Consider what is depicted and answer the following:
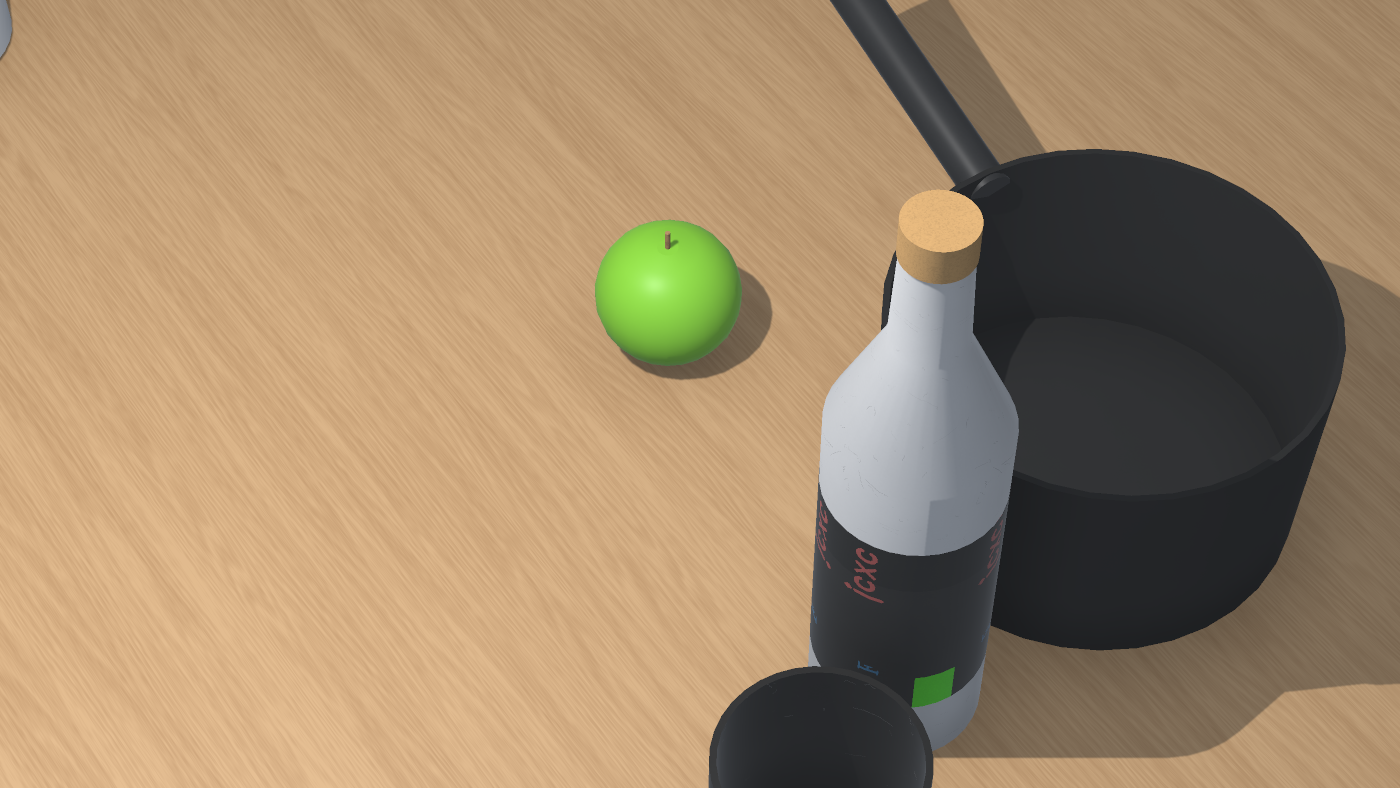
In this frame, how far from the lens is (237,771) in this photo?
1.172 m

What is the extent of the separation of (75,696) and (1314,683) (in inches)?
21.41

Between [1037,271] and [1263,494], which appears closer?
[1263,494]

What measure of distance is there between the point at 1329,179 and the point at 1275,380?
16.8 centimetres

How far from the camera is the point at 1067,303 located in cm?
132.0

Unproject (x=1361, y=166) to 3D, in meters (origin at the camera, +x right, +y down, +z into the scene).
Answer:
(0.338, -0.116, 1.396)

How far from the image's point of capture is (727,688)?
47.18 inches

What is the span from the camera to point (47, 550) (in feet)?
4.083

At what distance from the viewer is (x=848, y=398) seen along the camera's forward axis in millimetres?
1036

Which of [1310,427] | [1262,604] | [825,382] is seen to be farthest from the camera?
[825,382]

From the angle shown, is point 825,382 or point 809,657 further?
point 825,382

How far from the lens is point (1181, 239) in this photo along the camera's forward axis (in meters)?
1.269

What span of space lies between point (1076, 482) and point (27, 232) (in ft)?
1.756

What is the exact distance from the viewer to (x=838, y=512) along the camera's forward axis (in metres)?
1.065

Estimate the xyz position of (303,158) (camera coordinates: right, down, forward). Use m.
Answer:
(-0.203, -0.121, 1.399)

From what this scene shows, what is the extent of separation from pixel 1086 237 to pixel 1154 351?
0.071 metres

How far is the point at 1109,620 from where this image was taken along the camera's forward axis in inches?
46.90
